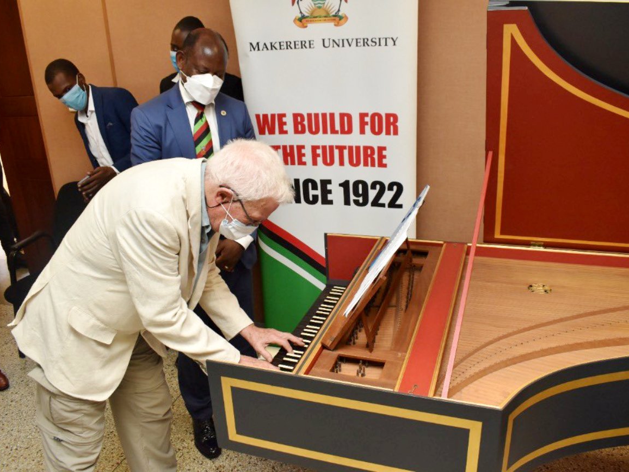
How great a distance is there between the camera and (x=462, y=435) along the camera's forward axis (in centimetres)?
126

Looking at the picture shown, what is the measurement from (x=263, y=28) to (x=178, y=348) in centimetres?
177

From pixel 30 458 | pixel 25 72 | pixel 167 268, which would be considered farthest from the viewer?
pixel 25 72

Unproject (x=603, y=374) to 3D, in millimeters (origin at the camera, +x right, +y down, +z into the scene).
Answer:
(791, 380, 1566)

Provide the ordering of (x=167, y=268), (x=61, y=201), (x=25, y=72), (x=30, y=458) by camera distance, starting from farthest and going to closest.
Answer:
(x=25, y=72) > (x=61, y=201) > (x=30, y=458) > (x=167, y=268)

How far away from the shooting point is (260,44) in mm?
2749

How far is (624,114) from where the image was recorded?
1.91 metres

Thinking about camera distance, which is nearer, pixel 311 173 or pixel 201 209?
pixel 201 209

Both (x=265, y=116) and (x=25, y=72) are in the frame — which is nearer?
(x=265, y=116)

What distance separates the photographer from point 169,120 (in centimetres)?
233

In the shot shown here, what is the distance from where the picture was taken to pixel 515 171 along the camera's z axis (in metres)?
2.10

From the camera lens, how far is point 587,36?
1845 millimetres

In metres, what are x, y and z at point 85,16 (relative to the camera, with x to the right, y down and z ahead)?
(-1.28, -1.23, 3.24)

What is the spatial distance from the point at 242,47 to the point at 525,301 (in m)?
1.78

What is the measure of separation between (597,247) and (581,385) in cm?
72

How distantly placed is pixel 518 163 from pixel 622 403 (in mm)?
877

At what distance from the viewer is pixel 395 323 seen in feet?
5.70

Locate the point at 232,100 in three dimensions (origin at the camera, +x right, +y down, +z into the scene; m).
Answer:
(-0.36, -0.59, 2.50)

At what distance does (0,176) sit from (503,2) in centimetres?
389

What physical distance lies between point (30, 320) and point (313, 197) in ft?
4.99

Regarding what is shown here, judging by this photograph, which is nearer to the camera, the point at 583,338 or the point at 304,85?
the point at 583,338

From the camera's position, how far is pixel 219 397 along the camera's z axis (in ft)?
4.85

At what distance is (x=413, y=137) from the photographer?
8.57 ft
